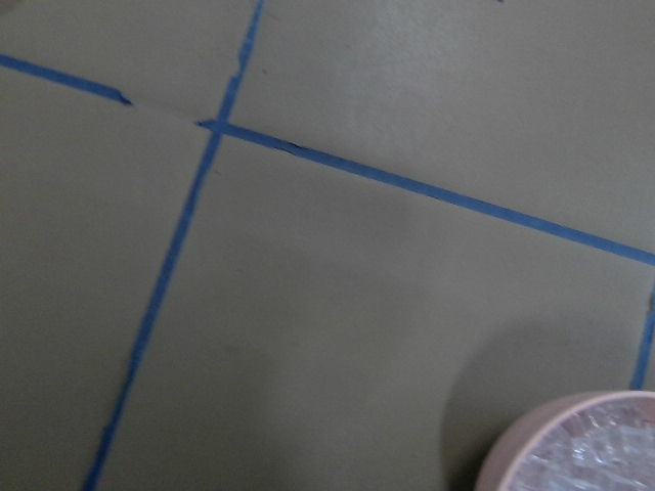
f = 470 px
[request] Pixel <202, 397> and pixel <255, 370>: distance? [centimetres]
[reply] 4.6 centimetres
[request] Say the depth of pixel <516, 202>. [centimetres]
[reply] 40.9 centimetres
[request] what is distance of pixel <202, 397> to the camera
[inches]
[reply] 14.8 inches
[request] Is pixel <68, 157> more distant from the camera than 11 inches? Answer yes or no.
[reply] Yes
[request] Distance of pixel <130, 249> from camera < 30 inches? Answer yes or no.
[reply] Yes
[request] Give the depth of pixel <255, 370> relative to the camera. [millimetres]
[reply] 380 millimetres
